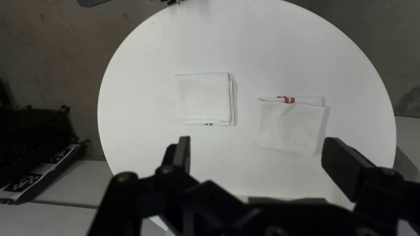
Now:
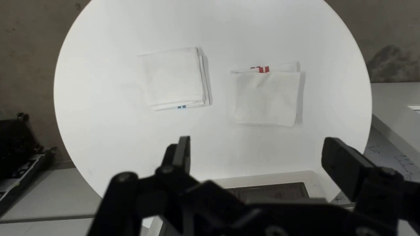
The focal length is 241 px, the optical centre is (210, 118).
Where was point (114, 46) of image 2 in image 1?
[155, 64]
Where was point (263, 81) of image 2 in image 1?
[288, 111]
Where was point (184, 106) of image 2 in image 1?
[211, 124]
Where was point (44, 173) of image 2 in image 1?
[76, 162]
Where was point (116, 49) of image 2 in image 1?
[157, 67]
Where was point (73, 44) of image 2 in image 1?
[121, 58]
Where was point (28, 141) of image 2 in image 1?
[67, 131]
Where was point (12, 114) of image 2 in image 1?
[56, 106]
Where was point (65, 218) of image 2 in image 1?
[90, 207]
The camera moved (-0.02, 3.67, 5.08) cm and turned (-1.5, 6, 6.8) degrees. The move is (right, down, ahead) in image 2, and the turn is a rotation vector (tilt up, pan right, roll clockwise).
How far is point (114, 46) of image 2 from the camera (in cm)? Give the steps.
In image 1: (155, 64)
Lens distortion: small
With the camera's turn undone = (155, 64) rotated by (1.5, -6, -6.8) degrees = (121, 64)
Parallax in y = 64 − 46 = 18 px
Pixels from centre = 64 − 118 = -54 px
Depth = (focal length × move down − pixels from centre × move ahead) ÷ parallax = (241 × 3.67 − (-54) × 5.08) ÷ 18 = (884.47 − (-274.32)) ÷ 18 = 1158.79 ÷ 18 = 64.4 cm
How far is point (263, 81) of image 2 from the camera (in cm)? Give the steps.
In image 1: (288, 111)
Lens distortion: small
With the camera's turn undone = (288, 111) rotated by (1.5, -6, -6.8) degrees = (259, 97)
Parallax in y = 97 − 81 = 16 px
Pixels from centre = 97 − 118 = -21 px
Depth = (focal length × move down − pixels from centre × move ahead) ÷ parallax = (241 × 3.67 − (-21) × 5.08) ÷ 16 = (884.47 − (-106.68)) ÷ 16 = 991.15 ÷ 16 = 61.9 cm
